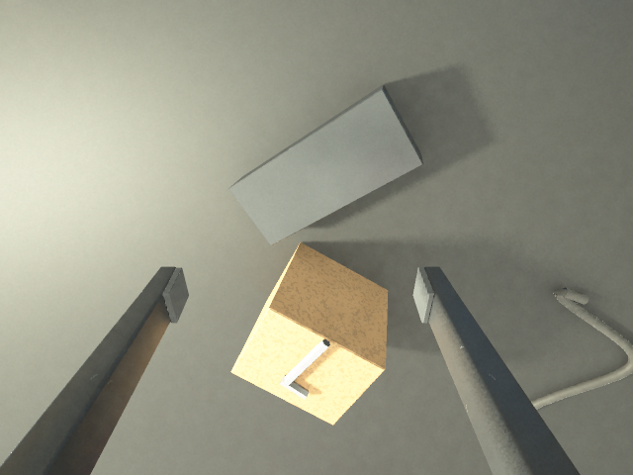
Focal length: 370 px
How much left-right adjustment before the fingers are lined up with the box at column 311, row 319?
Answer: 0.1 in right
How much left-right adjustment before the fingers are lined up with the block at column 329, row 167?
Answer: 0.6 in right
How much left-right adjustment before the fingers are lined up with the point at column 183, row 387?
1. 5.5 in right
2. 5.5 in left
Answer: 2
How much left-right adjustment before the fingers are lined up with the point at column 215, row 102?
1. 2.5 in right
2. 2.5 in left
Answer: 2
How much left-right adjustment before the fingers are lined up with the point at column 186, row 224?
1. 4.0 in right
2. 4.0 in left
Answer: 2
